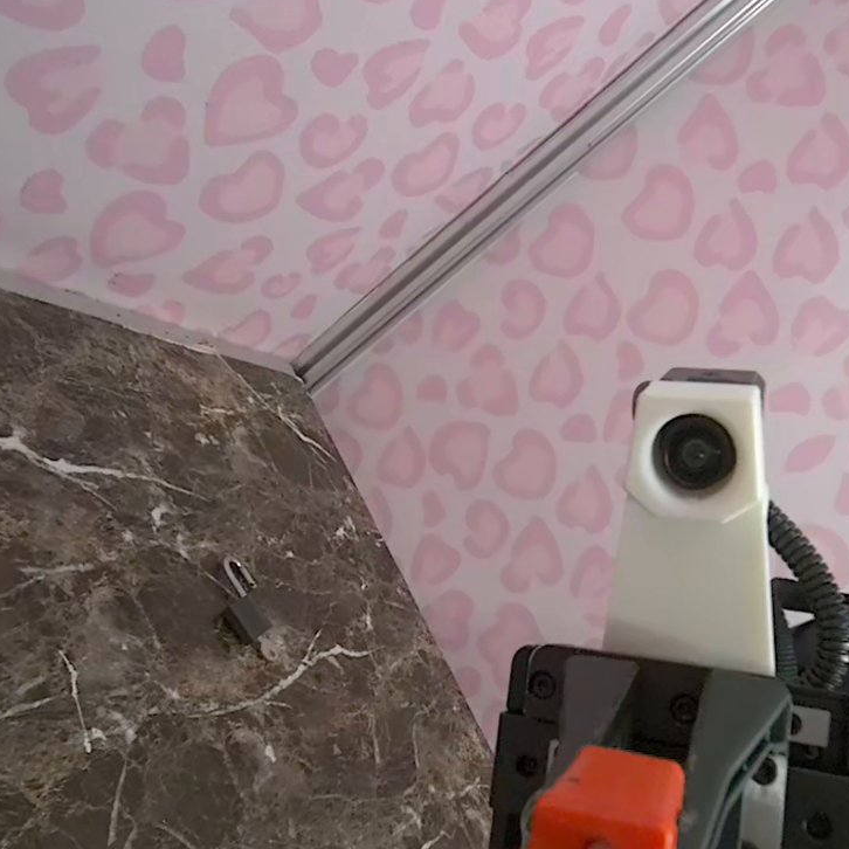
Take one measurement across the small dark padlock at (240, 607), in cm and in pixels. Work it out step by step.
True size: about 6.8 cm
Opposite edges: (222, 565), (259, 650)
Size in the image = sqrt((259 - 222)^2 + (650 - 565)^2) = 93 px
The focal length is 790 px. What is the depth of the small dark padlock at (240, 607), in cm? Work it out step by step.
Depth = focal length * true size / size in the image = 790 * 6.8 / 93 = 57.8 cm
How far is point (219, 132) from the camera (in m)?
0.57
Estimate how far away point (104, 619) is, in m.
0.46
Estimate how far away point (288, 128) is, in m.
0.61
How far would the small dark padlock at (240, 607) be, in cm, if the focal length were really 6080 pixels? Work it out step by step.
Depth = focal length * true size / size in the image = 6080 * 6.8 / 93 = 444.6 cm
